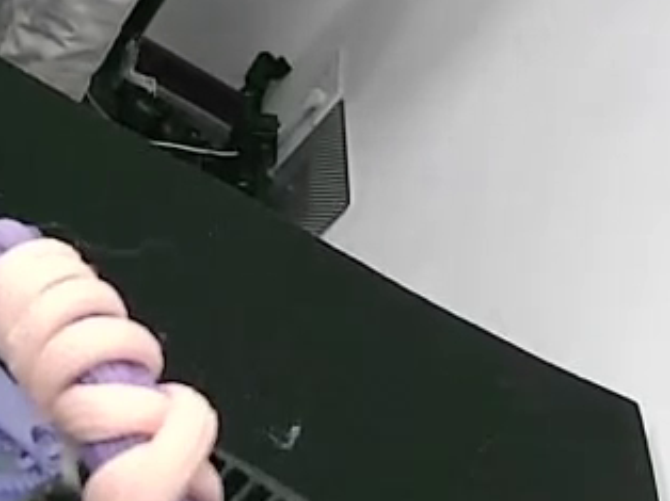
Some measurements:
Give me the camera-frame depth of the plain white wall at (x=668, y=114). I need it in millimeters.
Roughly 957 millimeters from the viewpoint.

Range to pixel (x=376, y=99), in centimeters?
I'd estimate 152.1 centimeters.

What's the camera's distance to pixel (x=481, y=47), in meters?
About 1.313 meters from the camera.

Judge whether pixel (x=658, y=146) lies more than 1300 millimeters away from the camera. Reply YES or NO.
NO

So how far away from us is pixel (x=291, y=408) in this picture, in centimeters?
Close to 50.7 centimeters.

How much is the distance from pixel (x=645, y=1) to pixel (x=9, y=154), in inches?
Around 30.5 inches.

